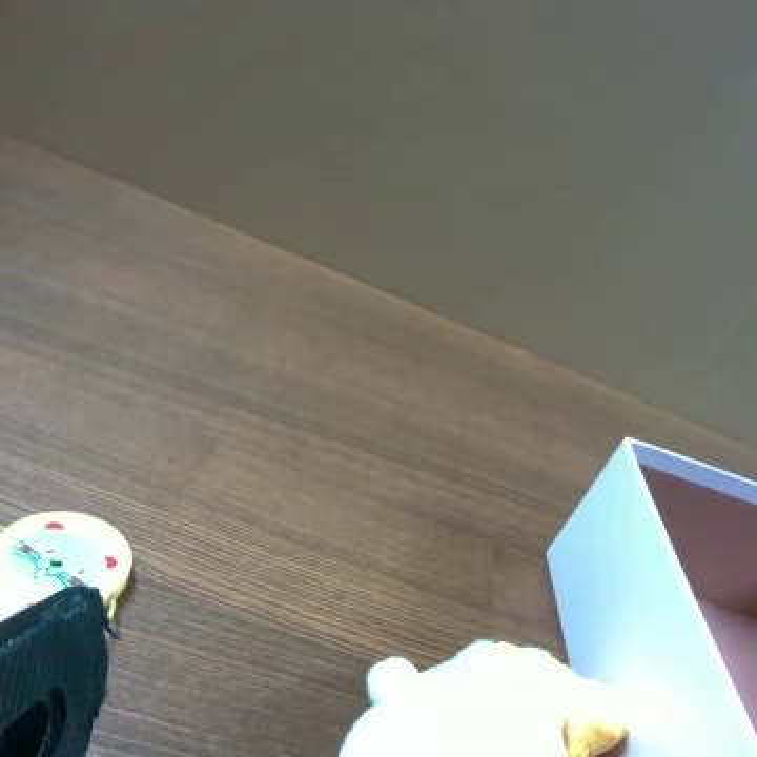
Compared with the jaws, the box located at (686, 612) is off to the right.
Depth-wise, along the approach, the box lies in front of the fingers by thirteen centimetres.
